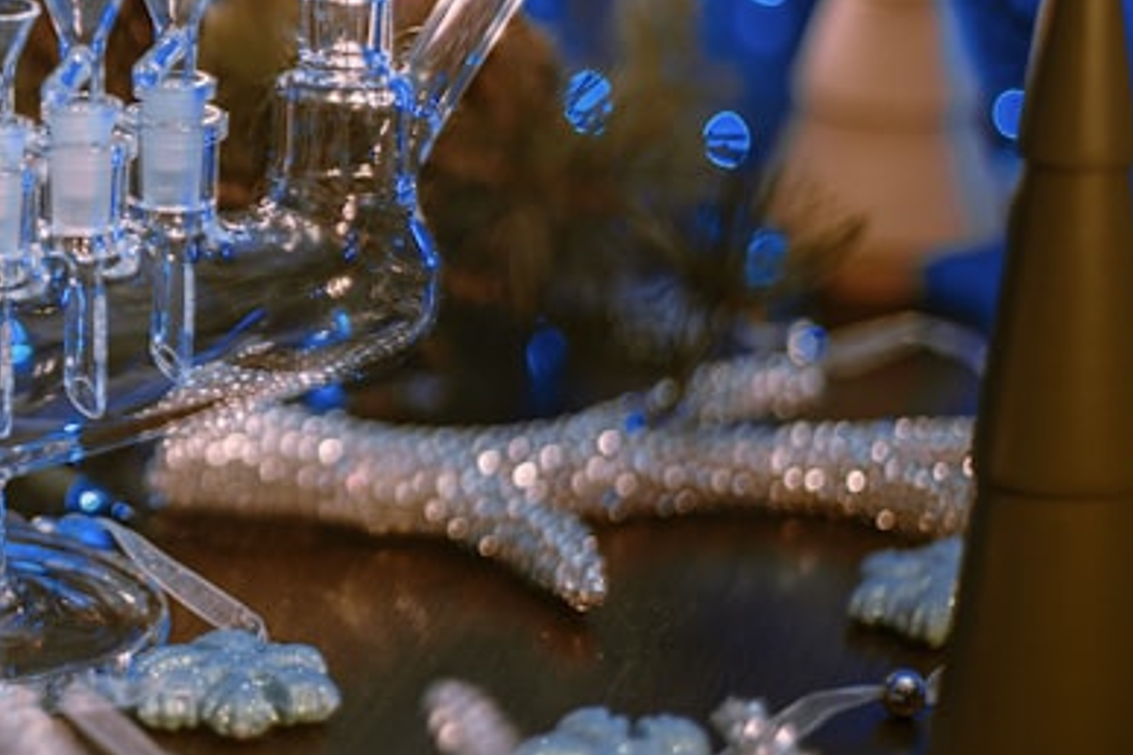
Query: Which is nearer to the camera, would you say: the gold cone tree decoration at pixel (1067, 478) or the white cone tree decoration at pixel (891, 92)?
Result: The gold cone tree decoration, it seems.
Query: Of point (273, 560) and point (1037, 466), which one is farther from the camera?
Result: That would be point (273, 560).
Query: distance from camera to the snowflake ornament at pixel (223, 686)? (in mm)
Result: About 850 mm from the camera.
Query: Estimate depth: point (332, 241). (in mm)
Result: The depth is 901 mm.
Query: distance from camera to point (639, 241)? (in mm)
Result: Approximately 1037 mm.
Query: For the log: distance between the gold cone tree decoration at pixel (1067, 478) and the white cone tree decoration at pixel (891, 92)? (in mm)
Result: It's about 358 mm.
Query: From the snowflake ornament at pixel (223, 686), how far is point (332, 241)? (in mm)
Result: About 99 mm apart.
